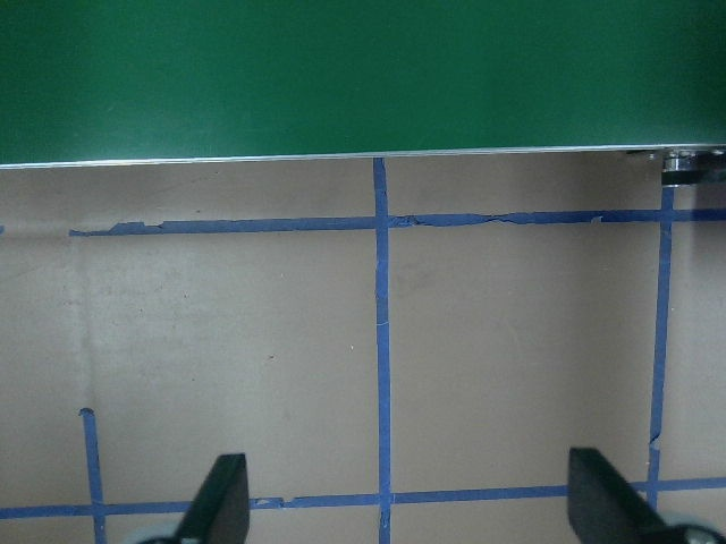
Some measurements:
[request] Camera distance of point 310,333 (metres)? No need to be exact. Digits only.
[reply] 0.44
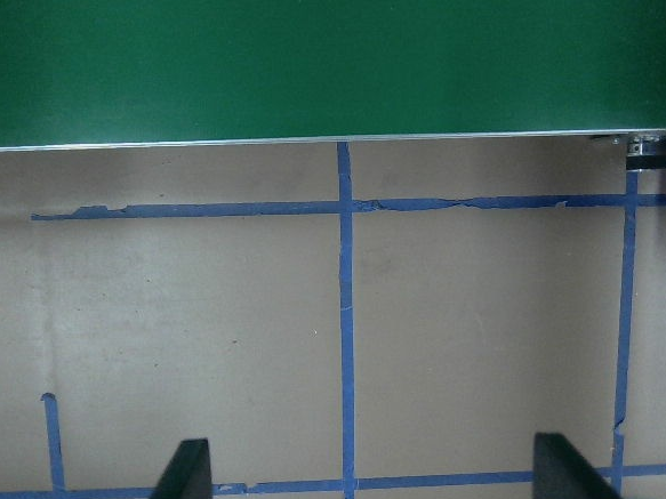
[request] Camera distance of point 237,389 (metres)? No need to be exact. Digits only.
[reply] 0.44
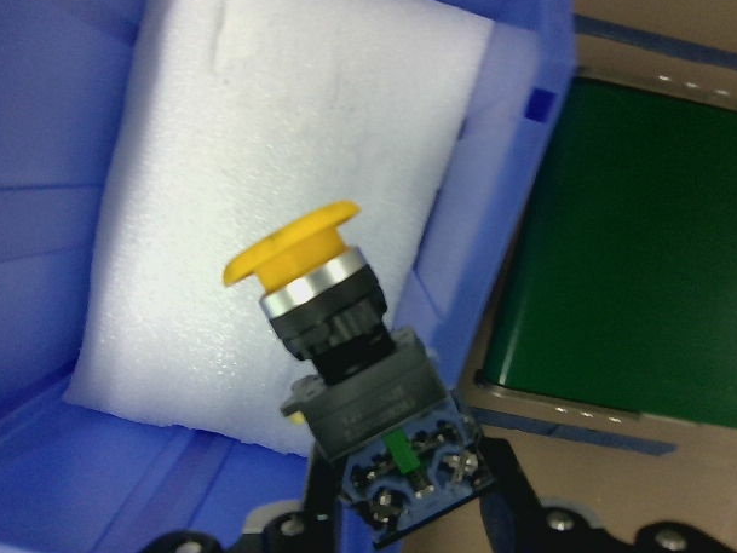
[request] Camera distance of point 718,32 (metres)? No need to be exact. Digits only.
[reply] 0.29
